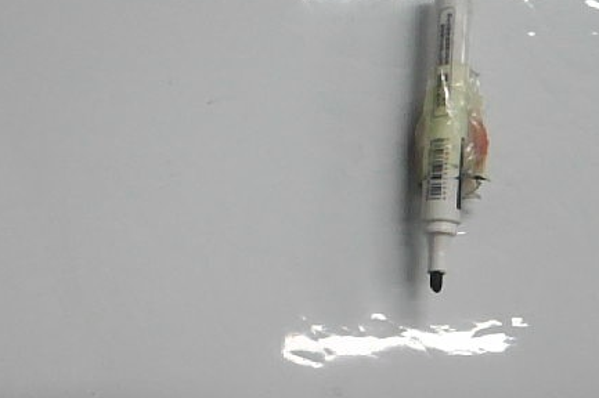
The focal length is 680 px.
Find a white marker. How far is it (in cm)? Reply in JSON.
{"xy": [444, 118], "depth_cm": 25.7}
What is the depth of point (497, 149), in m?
0.28
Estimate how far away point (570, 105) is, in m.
0.28
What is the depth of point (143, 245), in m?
0.27
